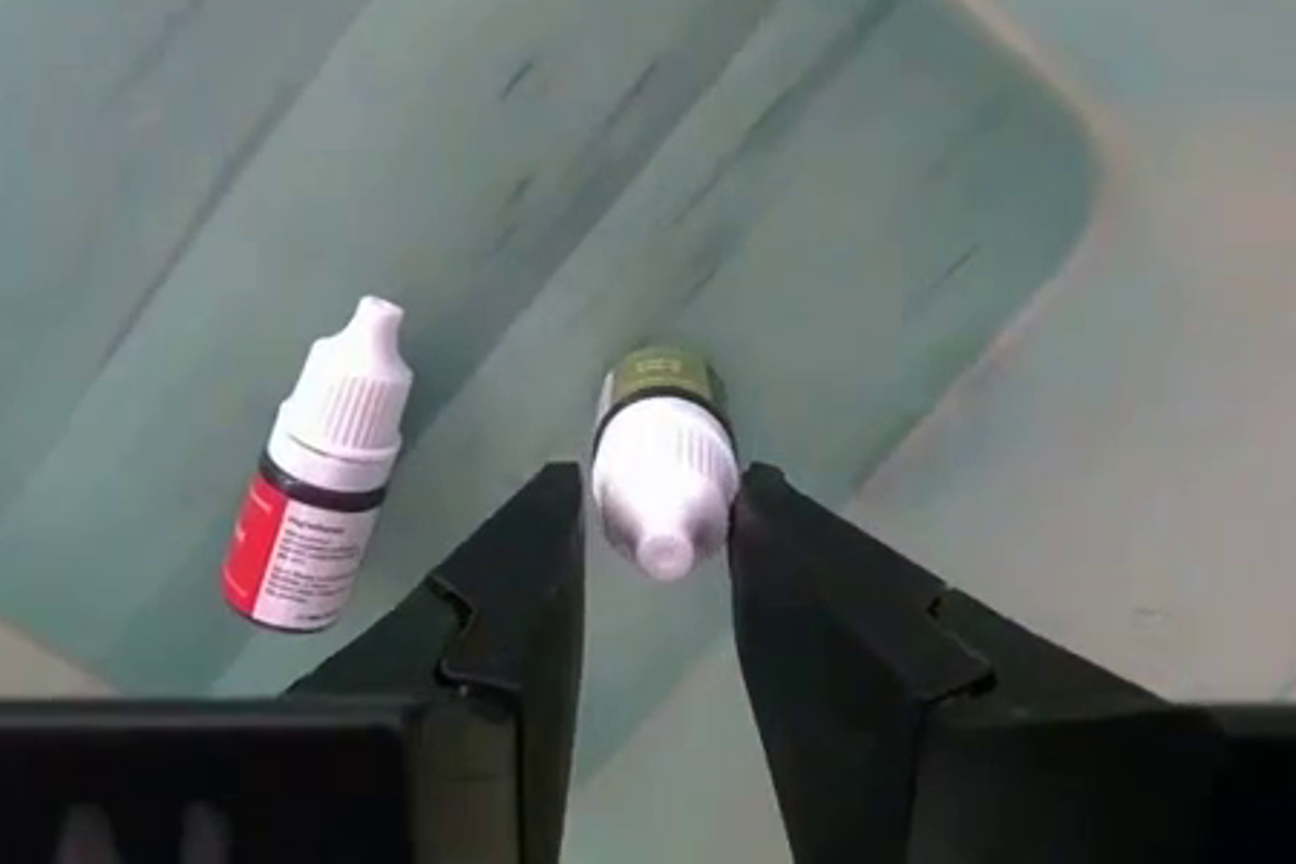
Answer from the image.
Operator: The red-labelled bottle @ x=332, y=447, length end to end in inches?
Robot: 1.9
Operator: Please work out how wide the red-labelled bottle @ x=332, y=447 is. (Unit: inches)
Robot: 0.6
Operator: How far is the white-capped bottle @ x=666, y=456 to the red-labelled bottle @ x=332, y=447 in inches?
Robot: 1.9
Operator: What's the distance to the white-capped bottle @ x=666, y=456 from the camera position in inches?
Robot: 4.1
